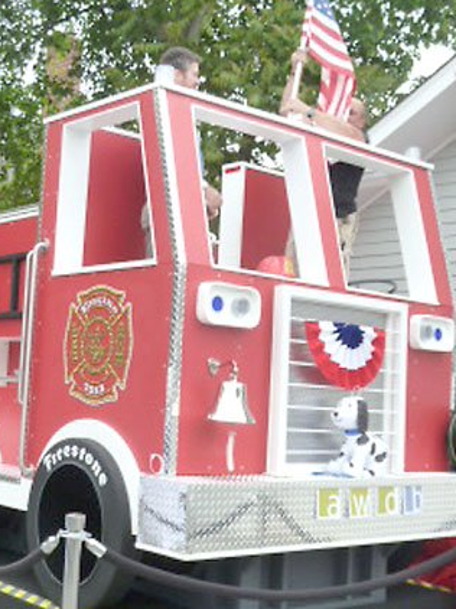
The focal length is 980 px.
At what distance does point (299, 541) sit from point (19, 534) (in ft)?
8.47

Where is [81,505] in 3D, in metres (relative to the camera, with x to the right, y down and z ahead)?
(-0.80, 1.10, 5.31)

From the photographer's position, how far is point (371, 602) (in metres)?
5.63

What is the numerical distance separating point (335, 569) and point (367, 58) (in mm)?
11665

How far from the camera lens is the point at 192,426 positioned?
4744 mm

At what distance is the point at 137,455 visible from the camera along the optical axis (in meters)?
4.81

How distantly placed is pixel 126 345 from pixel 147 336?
187 mm

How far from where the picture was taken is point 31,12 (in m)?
16.3

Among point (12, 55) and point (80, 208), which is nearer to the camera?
point (80, 208)

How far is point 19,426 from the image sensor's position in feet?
20.1

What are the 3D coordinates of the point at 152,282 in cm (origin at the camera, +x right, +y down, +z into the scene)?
(-38, -11, 488)

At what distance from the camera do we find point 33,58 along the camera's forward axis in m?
16.1

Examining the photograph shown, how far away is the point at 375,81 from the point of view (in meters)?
13.6

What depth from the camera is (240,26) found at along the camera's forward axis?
43.9 feet

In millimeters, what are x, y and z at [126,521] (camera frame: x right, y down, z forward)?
(-487, 1039, 4651)

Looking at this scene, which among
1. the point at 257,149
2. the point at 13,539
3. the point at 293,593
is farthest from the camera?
the point at 257,149

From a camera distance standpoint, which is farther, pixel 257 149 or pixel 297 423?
pixel 257 149

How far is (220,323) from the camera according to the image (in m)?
4.77

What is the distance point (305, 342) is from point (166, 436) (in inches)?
39.5

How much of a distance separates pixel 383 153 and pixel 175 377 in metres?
2.27

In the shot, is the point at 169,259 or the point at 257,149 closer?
the point at 169,259

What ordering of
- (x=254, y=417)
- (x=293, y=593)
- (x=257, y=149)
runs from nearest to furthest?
(x=293, y=593)
(x=254, y=417)
(x=257, y=149)

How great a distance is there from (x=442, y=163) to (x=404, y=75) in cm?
800
